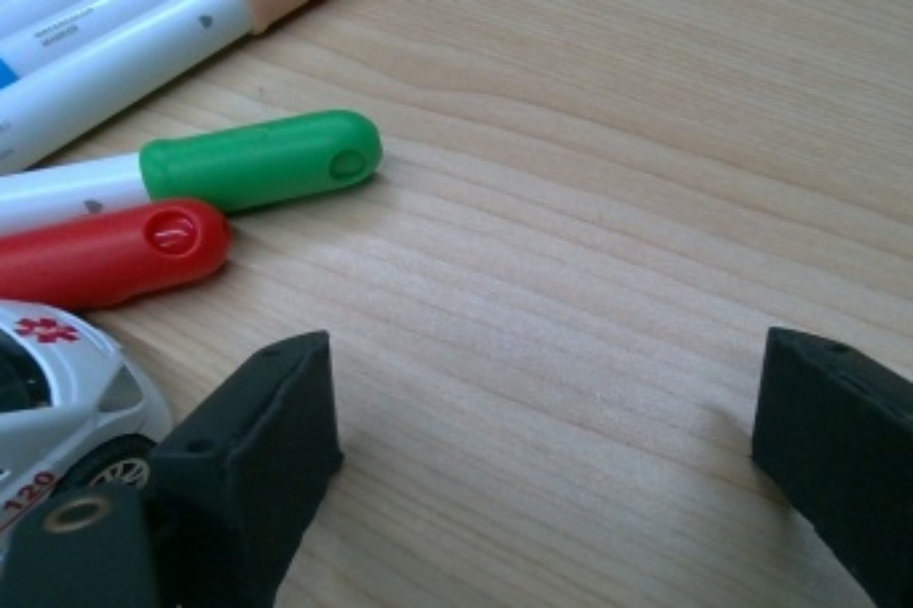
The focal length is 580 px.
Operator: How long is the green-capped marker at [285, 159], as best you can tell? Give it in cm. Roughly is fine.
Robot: Estimated 5 cm.
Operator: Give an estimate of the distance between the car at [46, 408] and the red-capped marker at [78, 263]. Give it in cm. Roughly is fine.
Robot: It's about 3 cm.
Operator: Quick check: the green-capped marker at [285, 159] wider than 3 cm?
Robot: no
